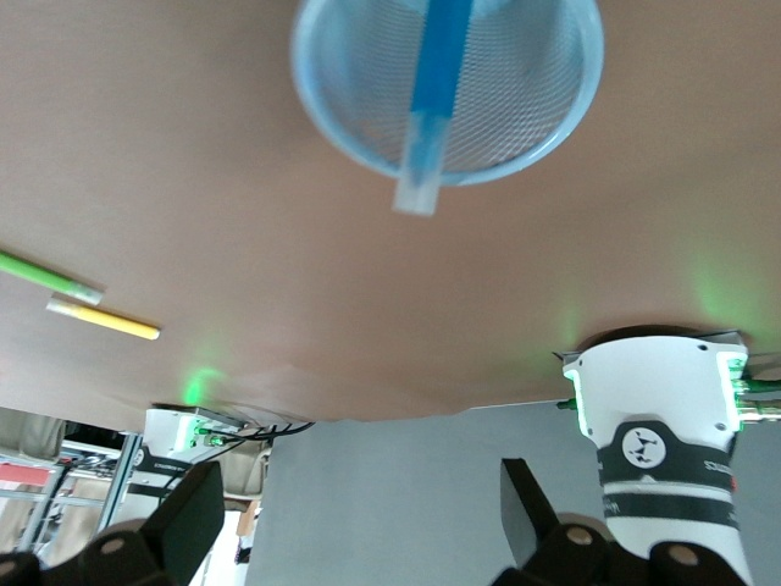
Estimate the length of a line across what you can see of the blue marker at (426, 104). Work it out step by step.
True span ≈ 1.5 cm
Endpoints: (411, 101), (453, 109)
Span in the image = √((453 - 411)² + (109 - 101)²) = 43 px
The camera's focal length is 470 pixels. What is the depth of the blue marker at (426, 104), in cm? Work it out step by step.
Distance from the camera = focal length · true span / span in the image = 470 · 1.5 / 43 = 16.4 cm
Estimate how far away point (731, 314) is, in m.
0.442
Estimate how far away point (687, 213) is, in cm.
32.3
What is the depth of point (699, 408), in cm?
45.0
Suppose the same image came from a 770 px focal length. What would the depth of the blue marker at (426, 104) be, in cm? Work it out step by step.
Distance from the camera = focal length · true span / span in the image = 770 · 1.5 / 43 = 26.9 cm
